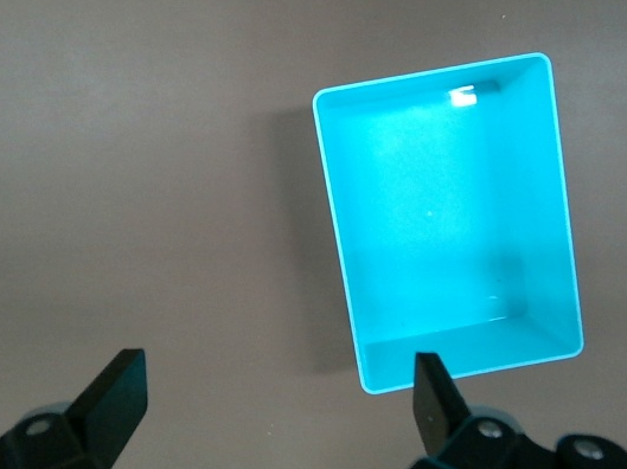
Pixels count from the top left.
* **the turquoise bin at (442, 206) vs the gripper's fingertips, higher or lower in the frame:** higher
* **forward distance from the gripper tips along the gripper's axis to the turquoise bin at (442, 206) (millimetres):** 400
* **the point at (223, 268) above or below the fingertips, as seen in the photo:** above
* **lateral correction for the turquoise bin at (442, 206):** right
